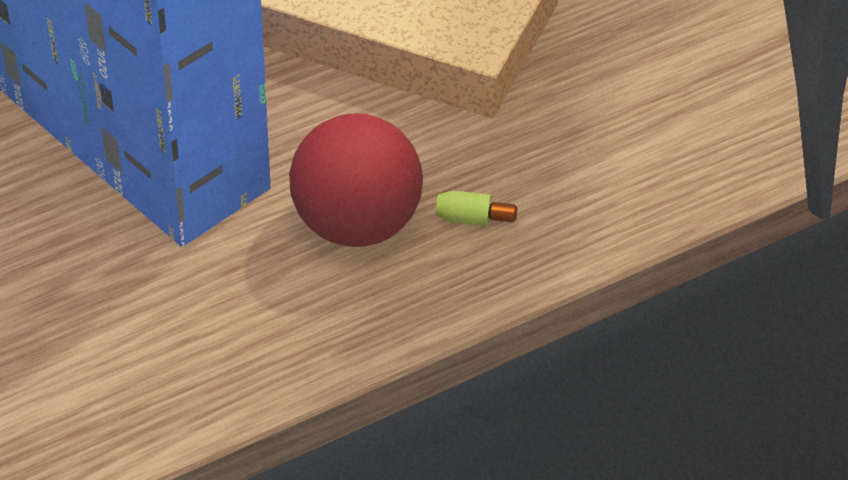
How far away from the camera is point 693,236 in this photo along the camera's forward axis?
3.427 feet

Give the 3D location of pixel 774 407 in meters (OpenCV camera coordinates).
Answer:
(0.359, 0.172, 2.145)

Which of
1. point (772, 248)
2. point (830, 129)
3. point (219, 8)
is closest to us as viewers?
point (830, 129)

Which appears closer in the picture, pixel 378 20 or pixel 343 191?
pixel 343 191

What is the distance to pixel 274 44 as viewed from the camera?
1122 millimetres

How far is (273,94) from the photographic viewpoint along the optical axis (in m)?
1.10

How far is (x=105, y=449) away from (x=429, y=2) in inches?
12.12

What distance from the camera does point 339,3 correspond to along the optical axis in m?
1.11

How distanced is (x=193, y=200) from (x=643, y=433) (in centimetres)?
117.4

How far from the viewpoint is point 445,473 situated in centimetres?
208.2

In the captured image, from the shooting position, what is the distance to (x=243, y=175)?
1034 mm

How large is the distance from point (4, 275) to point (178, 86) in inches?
5.61

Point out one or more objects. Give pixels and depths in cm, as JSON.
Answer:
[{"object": "plug", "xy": [473, 208], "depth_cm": 103.5}]

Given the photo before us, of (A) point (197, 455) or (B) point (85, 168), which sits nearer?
(A) point (197, 455)

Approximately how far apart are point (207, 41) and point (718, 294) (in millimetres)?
1364

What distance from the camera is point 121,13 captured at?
37.05 inches

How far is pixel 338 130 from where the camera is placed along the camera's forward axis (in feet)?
3.28

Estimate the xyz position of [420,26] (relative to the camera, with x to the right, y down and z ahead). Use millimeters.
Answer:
(-2, -112, 1095)
